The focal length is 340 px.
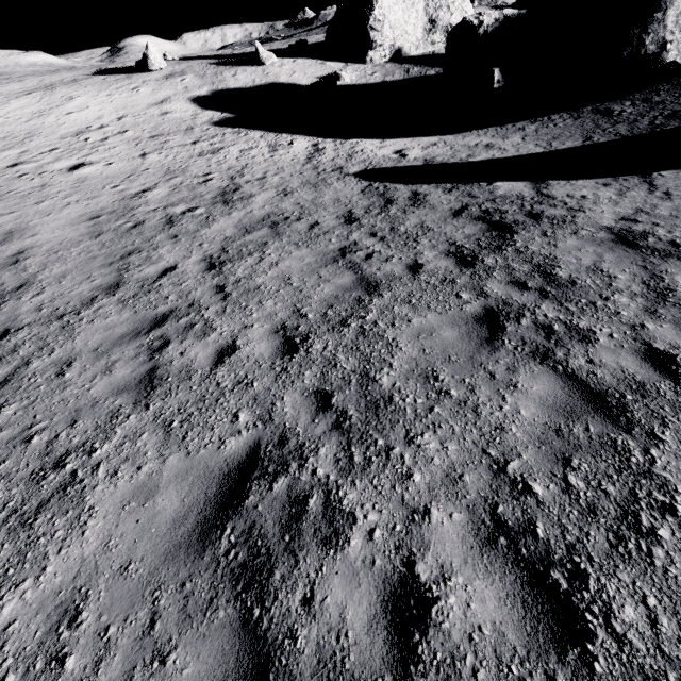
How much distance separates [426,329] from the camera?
17.1 ft

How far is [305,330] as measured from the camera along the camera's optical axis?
5.66m

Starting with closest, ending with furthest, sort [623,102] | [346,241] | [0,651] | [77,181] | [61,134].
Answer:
[0,651], [346,241], [77,181], [623,102], [61,134]

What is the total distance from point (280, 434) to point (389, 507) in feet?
4.93

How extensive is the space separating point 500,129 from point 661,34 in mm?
7384

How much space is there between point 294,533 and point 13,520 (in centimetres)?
297

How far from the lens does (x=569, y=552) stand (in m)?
2.65

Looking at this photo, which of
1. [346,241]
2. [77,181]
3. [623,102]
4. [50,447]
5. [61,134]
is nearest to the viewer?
[50,447]

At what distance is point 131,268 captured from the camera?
8516 mm

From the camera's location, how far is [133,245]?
31.7ft

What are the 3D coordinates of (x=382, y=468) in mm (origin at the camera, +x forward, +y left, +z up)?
(3447, -426, -1298)

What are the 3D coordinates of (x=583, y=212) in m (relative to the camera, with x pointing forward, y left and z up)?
(8.42, -6.01, 3.17)

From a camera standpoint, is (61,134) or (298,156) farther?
(61,134)

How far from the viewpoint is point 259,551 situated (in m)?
2.98

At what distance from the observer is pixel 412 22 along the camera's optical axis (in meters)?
30.5

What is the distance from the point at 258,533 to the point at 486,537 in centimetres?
199

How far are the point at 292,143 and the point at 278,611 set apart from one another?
848 inches

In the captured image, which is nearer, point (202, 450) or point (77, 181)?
point (202, 450)

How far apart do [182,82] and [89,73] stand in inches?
394

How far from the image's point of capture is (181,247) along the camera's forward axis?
936 centimetres

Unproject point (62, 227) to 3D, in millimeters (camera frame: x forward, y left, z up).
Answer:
(11062, 9040, 3682)

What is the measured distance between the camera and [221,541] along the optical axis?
10.2 feet

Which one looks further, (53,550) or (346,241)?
(346,241)
